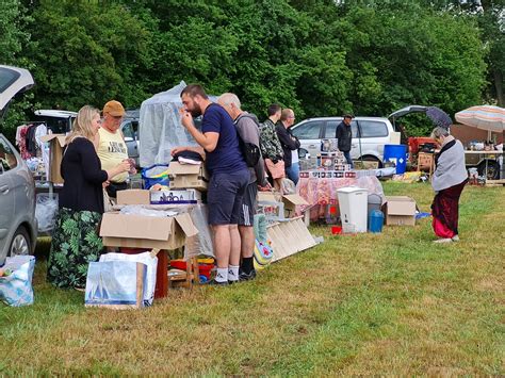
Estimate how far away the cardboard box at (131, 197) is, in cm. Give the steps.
Endpoints: (116, 196), (150, 196)
Physical span ≈ 31.8 cm
Span in pixels = 150 − 116 = 34 px
Focal length ≈ 700 px
Depth = focal length × physical span / span in pixels = 700 × 31.8 / 34 = 654.7 cm
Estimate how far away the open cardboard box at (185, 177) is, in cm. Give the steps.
Endpoints: (168, 175), (206, 175)
Physical span ≈ 35.4 cm
Span in pixels = 206 − 168 = 38 px
Depth = focal length × physical span / span in pixels = 700 × 35.4 / 38 = 652.1 cm
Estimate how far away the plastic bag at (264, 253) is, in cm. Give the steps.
Endpoints: (261, 240), (261, 269)
Physical span ≈ 30.0 cm
Span in pixels = 269 − 240 = 29 px
Depth = focal length × physical span / span in pixels = 700 × 30.0 / 29 = 724.1 cm
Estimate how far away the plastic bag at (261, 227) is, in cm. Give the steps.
Endpoints: (260, 213), (260, 241)
Physical span ≈ 29.6 cm
Span in pixels = 241 − 213 = 28 px
Depth = focal length × physical span / span in pixels = 700 × 29.6 / 28 = 740.0 cm
